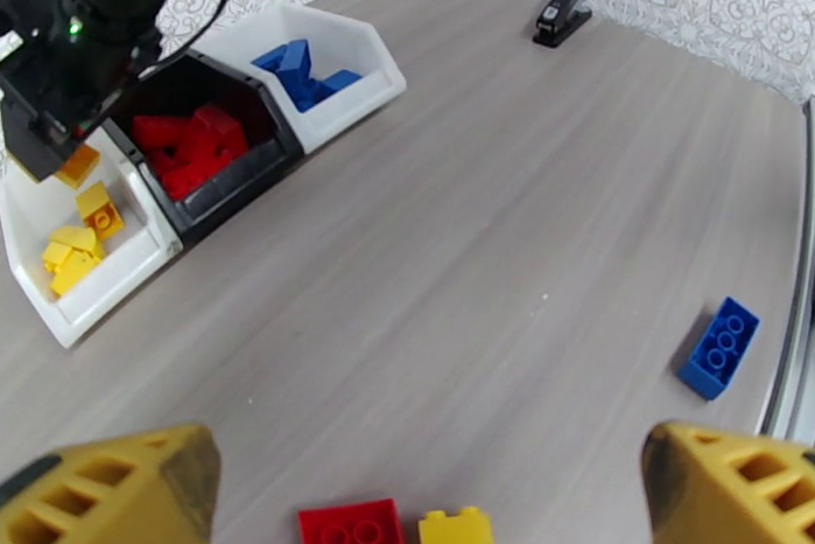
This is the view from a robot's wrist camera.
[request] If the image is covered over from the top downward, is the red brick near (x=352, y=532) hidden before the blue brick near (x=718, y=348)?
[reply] no
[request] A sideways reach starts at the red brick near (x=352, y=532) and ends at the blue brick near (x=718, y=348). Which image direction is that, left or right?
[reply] right
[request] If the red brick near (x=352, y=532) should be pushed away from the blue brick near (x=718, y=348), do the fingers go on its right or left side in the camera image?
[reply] right
